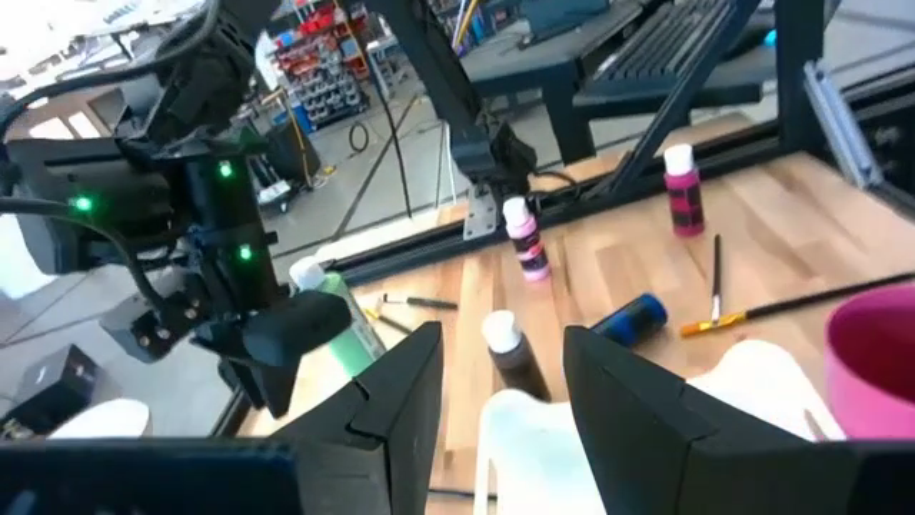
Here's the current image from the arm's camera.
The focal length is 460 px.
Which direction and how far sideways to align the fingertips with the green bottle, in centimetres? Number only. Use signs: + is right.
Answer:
-11.9
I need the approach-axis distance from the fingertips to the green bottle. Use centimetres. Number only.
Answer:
32.5
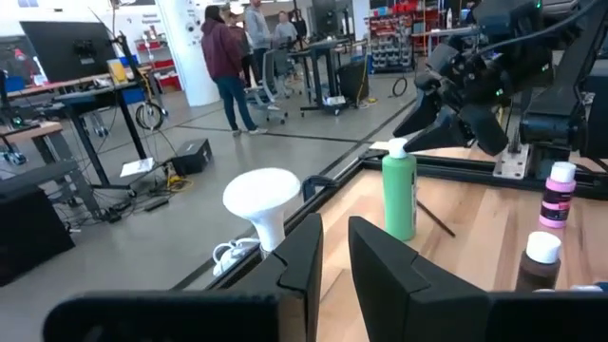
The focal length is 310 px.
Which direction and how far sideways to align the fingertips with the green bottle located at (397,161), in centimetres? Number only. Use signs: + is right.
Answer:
12.0
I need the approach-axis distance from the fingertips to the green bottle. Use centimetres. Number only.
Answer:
32.8
